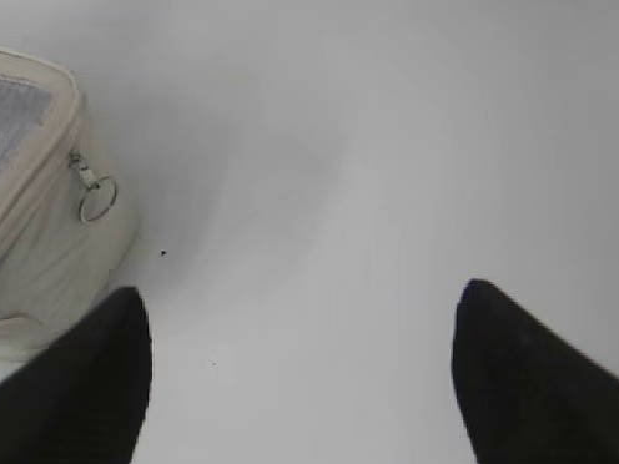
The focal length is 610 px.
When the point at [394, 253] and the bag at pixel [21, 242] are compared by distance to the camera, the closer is the bag at pixel [21, 242].
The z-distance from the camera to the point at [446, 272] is 41.4 cm.
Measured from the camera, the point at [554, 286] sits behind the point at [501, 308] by 30.6 cm.
